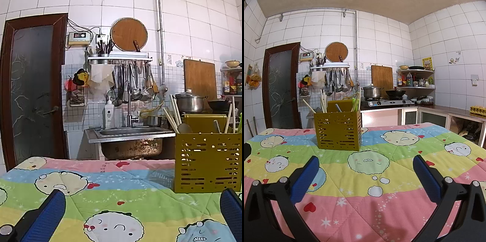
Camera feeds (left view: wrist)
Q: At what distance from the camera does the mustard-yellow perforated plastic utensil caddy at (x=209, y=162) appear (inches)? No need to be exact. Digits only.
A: 14
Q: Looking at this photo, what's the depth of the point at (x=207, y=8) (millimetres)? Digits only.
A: 1942
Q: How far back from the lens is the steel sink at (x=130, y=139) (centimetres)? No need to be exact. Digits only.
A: 117
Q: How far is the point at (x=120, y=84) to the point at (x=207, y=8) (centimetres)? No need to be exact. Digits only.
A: 161
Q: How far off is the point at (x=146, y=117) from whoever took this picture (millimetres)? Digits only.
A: 1748
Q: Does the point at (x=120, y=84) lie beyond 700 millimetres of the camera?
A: Yes.
